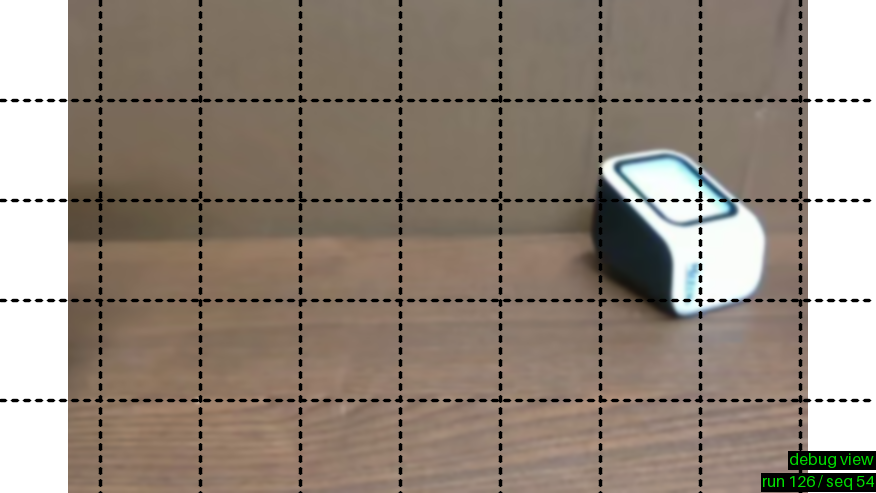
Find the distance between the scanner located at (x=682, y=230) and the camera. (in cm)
46.2
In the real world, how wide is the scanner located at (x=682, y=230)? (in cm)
14.6
